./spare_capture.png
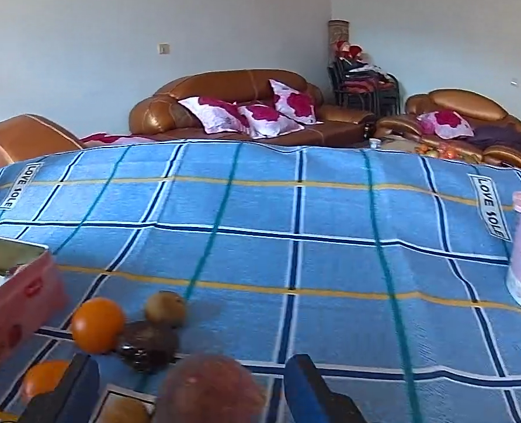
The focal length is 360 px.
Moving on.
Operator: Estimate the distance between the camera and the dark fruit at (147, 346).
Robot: 182 mm
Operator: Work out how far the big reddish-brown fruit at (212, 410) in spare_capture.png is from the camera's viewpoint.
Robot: 128 mm
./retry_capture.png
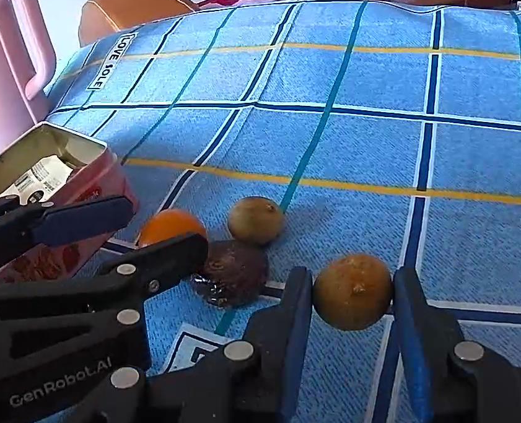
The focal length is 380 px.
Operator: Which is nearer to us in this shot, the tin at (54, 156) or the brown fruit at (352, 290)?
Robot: the brown fruit
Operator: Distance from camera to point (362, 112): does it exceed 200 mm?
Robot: yes
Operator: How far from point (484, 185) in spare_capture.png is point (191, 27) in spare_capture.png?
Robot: 2897 mm
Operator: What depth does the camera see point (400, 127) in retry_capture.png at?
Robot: 247 mm
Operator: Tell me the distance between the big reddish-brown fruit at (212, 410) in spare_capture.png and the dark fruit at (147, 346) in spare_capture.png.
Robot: 70 mm
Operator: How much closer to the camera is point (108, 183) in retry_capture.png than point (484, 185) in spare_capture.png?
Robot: 148 mm
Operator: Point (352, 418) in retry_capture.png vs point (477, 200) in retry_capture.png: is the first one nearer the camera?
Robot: yes
